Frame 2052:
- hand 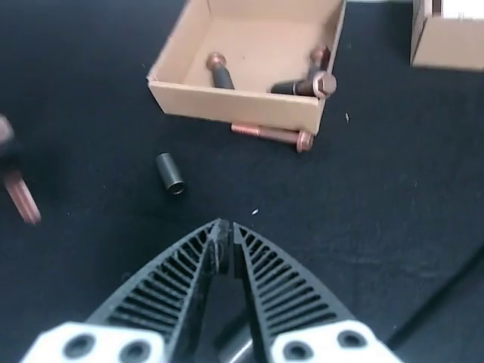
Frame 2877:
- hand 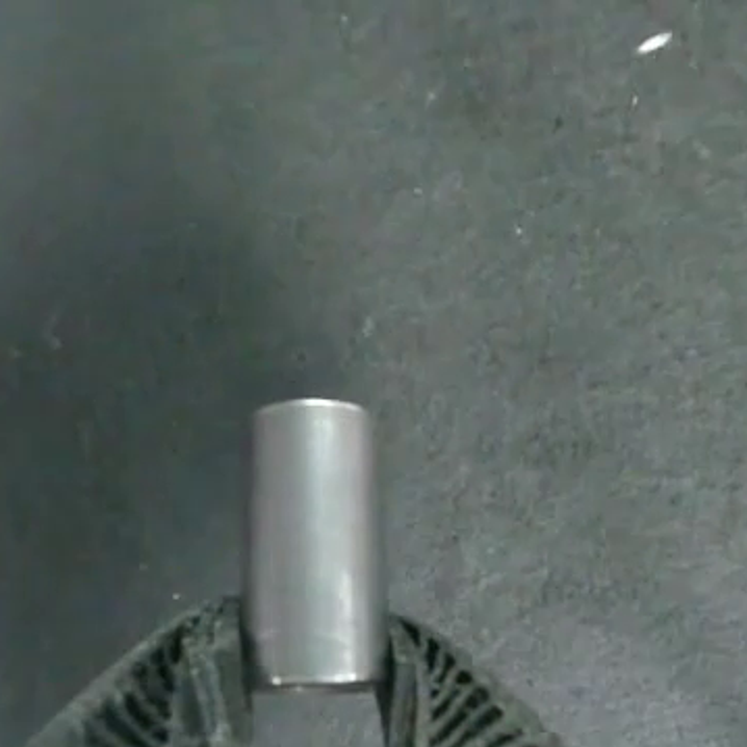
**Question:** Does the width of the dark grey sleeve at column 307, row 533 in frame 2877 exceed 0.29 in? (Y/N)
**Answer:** Y.

